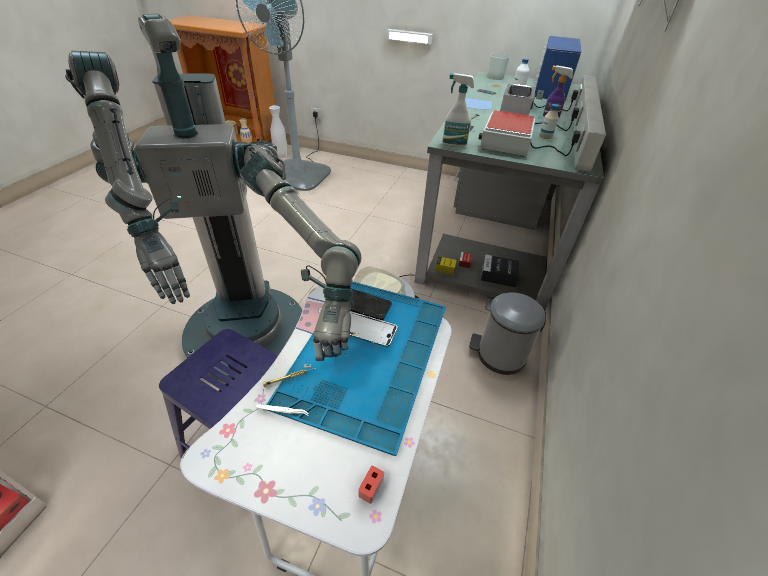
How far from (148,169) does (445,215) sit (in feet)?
6.22

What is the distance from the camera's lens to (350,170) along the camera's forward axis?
10.322 feet

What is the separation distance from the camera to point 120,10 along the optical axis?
297.6 cm

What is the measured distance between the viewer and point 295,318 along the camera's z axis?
6.191 ft

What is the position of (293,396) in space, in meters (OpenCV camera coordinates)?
(-0.200, 0.240, 0.887)

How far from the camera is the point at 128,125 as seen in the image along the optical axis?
3.27 m

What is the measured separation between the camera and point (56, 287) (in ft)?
6.70

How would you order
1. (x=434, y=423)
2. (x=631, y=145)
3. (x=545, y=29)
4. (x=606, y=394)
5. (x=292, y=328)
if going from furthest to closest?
(x=545, y=29) → (x=292, y=328) → (x=434, y=423) → (x=631, y=145) → (x=606, y=394)

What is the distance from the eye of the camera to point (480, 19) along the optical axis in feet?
8.07

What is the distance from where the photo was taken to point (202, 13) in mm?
3006

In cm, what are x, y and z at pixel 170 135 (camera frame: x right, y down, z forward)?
(-63.2, -45.2, 118.8)

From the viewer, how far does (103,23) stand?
288.5 cm

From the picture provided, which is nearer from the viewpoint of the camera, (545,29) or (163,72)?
(163,72)

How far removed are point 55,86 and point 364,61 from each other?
2.09 metres

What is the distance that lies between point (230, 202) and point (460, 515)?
1266 millimetres

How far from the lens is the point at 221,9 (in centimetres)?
294.1

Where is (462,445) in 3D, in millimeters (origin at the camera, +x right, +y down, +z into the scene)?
(294, 590, 1503)

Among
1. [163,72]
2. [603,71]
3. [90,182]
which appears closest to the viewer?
[163,72]

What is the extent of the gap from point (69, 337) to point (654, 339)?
220.5 cm

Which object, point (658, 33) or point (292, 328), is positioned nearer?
point (658, 33)

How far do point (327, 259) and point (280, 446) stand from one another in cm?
39.3

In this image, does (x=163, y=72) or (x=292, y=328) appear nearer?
(x=163, y=72)

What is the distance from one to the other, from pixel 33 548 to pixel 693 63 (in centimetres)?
225.6
